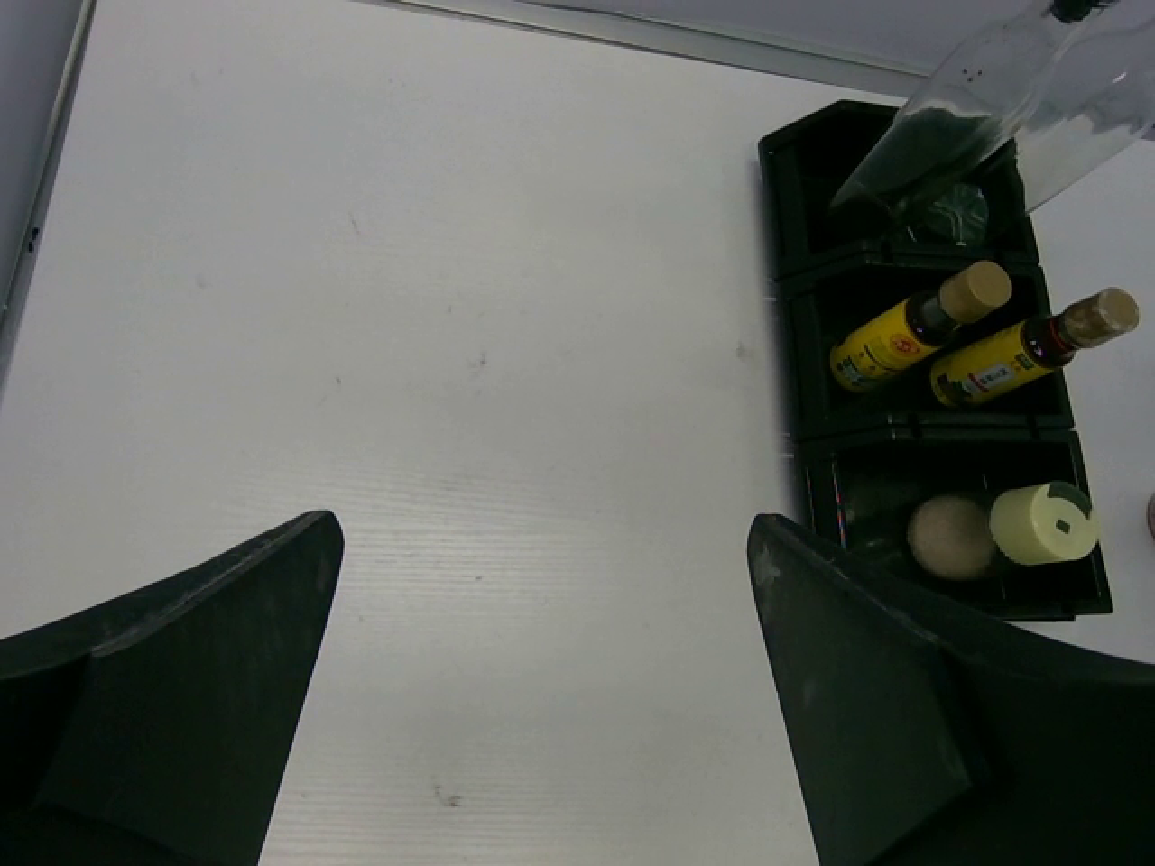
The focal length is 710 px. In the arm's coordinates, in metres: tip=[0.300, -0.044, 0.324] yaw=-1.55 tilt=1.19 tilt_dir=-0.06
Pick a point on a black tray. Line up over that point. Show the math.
Black tray: pixel (868, 479)
Spot straight below the gripper: (461, 611)
Error right in the picture: about 0.285 m
Error up in the picture: about 0.097 m
Picture right, in the arm's axes = (cos(yaw), sin(yaw)) = (cos(-1.55), sin(-1.55)) = (0.021, -1.000)
Picture up, in the arm's axes = (-sin(yaw), cos(yaw)) = (1.000, 0.021)
Move = error right * picture right + error up * picture up = 0.285 * (0.021, -1.000) + 0.097 * (1.000, 0.021) = (0.103, -0.283) m
Target = tip + move = (0.300, -0.044) + (0.103, -0.283) = (0.403, -0.327) m
Length of the move = sqrt(0.103^2 + (-0.283)^2) = 0.301 m
Lined up already (within 0.02 m)? 0.301 >= 0.02, so no
